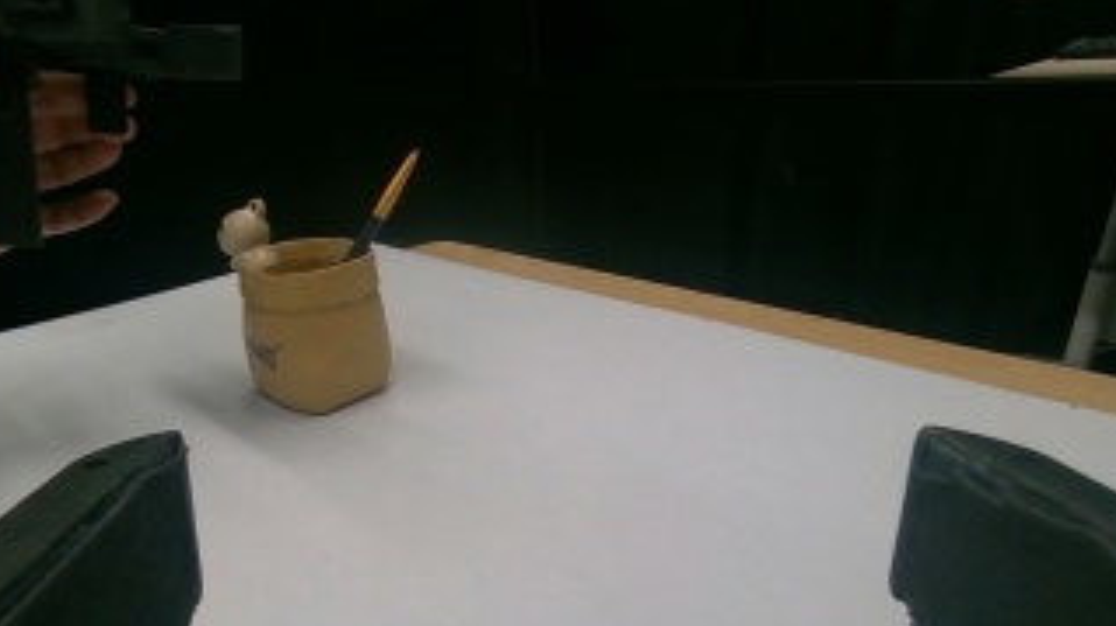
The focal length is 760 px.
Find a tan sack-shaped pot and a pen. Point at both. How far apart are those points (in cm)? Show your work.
Tan sack-shaped pot: pixel (316, 340), depth ≈ 38.8 cm
Pen: pixel (362, 243), depth ≈ 41.0 cm
Offset in the image plane ≈ 5.8 cm
Depth offset = 41.0 - 38.8 = 2.2 cm
Total distance = √(offset in the image plane² + depth offset²) = √(5.8² + 2.2²) = 6.2 cm
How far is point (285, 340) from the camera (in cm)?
38.9
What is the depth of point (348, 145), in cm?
103.5
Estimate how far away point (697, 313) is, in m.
0.55
